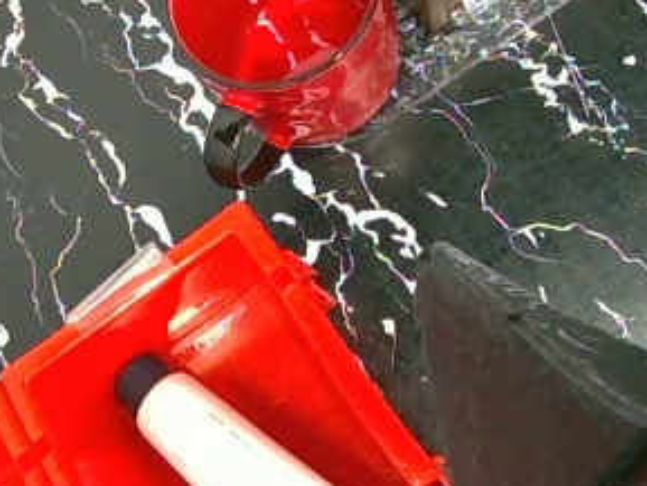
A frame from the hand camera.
farther of the surface at x=126, y=27 and the surface at x=601, y=175 - The surface at x=126, y=27.
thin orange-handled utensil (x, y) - Can't see any thin orange-handled utensil.
direct distance the surface at x=627, y=433–the bin at x=238, y=325 - 326 mm.
